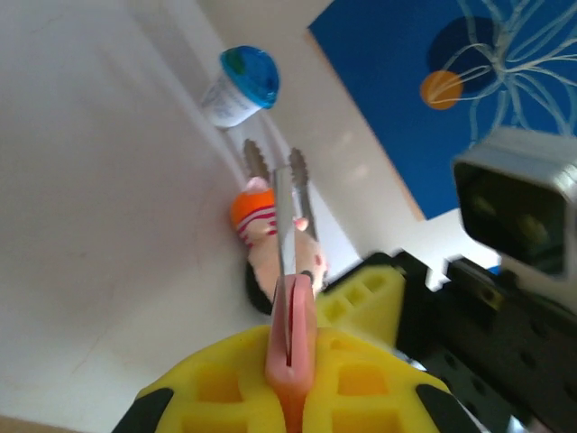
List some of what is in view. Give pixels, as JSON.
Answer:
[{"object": "metal blade", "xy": [285, 216]}]

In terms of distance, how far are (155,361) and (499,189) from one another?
35.1cm

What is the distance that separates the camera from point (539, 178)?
10.5 cm

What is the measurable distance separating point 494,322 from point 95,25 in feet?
1.85

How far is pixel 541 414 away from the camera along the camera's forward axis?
13.5 cm

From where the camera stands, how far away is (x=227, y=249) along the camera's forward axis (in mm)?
476

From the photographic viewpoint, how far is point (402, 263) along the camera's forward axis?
0.587 feet

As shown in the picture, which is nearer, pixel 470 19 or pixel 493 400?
pixel 493 400

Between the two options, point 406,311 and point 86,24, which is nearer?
point 406,311

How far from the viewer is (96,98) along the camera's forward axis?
0.43 meters

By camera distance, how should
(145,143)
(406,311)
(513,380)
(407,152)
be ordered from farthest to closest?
1. (407,152)
2. (145,143)
3. (406,311)
4. (513,380)

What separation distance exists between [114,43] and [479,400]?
0.56m

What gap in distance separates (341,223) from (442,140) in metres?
0.26

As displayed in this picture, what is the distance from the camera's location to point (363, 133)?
25.88 inches

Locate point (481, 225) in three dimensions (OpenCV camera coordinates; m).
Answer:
(0.074, 0.003, 0.135)

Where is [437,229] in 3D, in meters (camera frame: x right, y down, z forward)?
(0.274, 0.025, 0.651)

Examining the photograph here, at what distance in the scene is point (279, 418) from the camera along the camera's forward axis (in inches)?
2.17

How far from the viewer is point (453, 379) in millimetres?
170
